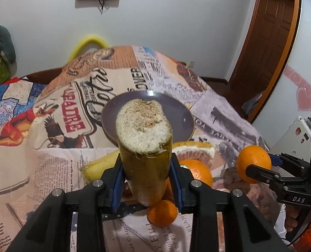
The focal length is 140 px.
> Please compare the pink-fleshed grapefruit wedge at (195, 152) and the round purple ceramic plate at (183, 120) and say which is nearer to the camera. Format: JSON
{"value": "pink-fleshed grapefruit wedge"}
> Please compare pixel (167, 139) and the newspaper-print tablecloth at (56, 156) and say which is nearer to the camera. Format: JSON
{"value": "pixel (167, 139)"}
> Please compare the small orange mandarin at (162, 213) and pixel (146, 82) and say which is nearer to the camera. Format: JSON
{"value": "small orange mandarin at (162, 213)"}
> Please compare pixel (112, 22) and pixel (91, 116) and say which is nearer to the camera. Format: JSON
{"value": "pixel (91, 116)"}
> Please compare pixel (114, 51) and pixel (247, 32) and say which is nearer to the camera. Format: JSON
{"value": "pixel (114, 51)"}
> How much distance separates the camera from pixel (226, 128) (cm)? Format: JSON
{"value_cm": 33.6}
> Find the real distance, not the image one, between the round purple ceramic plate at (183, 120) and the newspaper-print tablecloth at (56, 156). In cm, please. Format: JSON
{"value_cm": 25.9}
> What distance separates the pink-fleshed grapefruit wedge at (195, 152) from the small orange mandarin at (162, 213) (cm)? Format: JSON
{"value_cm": 10.7}
